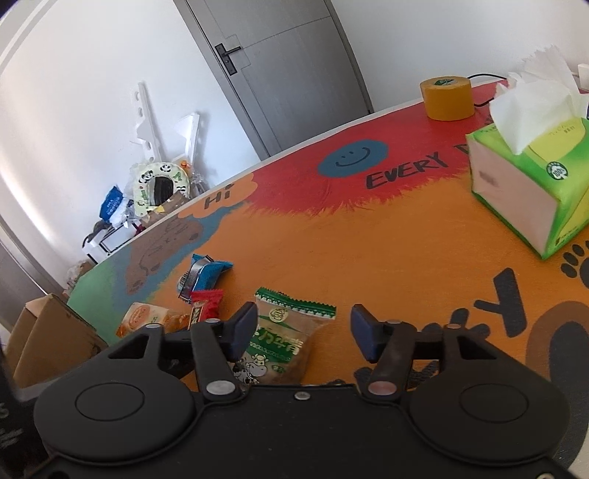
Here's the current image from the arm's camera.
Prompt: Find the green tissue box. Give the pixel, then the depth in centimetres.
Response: (530, 184), 12.1 cm

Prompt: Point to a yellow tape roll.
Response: (447, 98)

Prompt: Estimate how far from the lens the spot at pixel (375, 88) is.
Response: 146.9 cm

